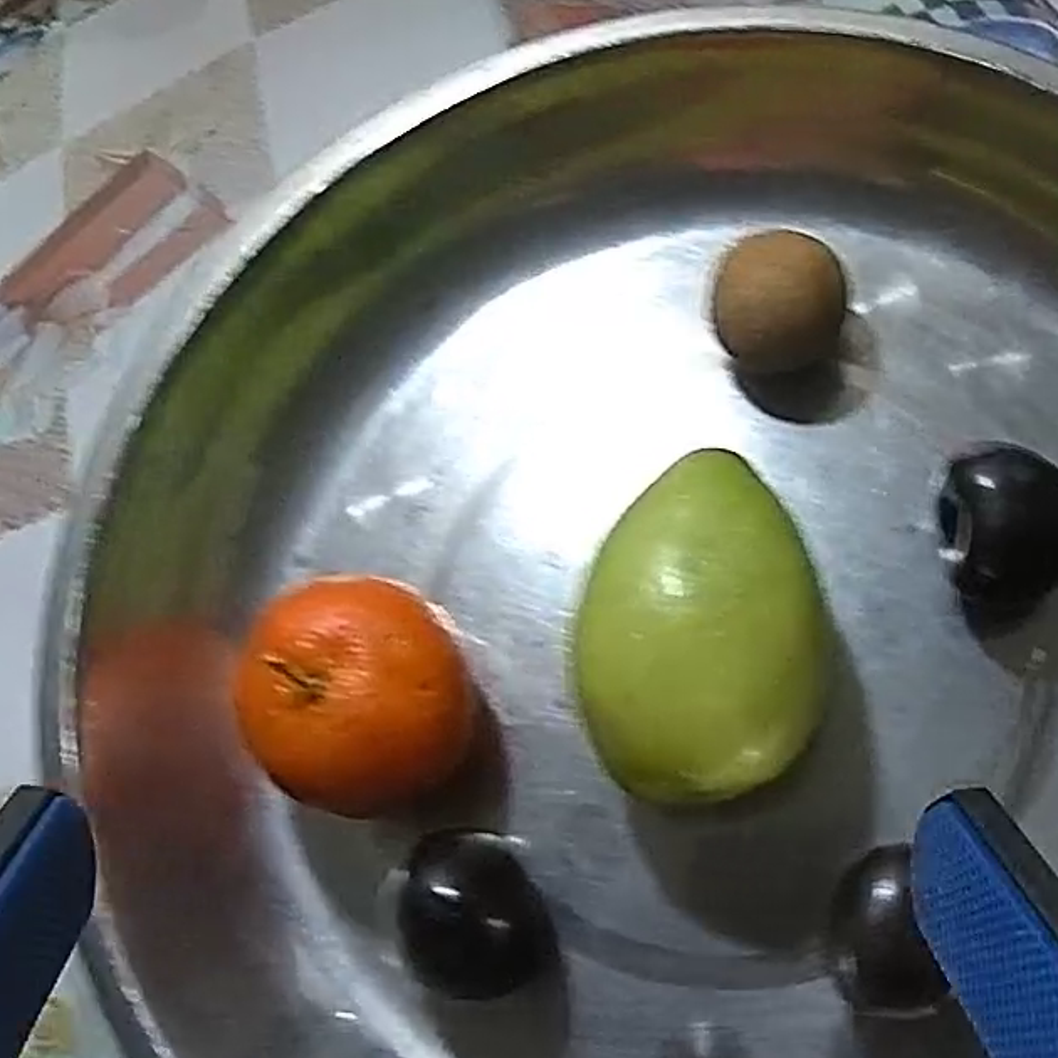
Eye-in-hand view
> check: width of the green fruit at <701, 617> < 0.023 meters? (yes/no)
No.
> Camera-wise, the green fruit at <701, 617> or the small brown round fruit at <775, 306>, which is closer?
The green fruit.
